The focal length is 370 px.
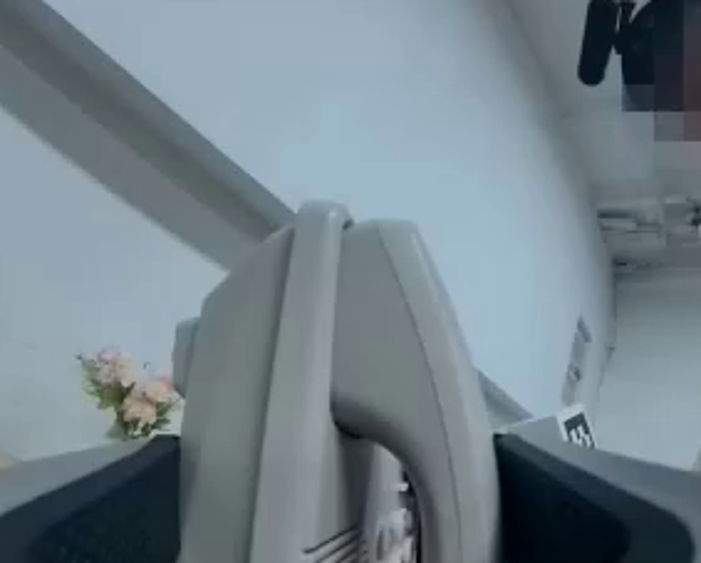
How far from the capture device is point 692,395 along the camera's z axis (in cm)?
220.4

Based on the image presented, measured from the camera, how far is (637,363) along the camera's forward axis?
2.595 metres

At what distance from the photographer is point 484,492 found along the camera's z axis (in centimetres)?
8.2

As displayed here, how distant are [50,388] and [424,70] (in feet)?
4.330

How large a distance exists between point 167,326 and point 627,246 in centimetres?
340.2

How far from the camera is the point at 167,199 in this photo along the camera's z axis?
77.5 cm

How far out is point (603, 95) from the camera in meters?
1.768

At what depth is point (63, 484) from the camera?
7.0cm

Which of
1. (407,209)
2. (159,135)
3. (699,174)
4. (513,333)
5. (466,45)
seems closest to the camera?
(159,135)

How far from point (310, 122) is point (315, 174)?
4.91 inches

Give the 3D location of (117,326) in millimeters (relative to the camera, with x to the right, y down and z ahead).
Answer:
(-490, 98, 718)

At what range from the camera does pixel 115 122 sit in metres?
0.687

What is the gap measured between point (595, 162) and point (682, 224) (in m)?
0.926

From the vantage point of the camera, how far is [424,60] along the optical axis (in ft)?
3.605

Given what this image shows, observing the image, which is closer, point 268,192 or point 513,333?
point 268,192

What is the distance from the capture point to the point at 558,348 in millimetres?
1921

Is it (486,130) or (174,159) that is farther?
(486,130)

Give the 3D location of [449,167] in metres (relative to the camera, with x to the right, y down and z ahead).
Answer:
(0.329, -0.377, 1.180)

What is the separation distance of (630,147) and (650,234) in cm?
94.3

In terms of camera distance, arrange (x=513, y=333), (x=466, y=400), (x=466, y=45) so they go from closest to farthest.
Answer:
(x=466, y=400) < (x=466, y=45) < (x=513, y=333)

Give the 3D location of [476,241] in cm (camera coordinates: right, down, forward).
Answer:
(45.4, -14.0, 129.6)

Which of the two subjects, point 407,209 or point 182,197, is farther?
point 407,209

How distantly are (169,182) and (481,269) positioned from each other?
3.463 ft
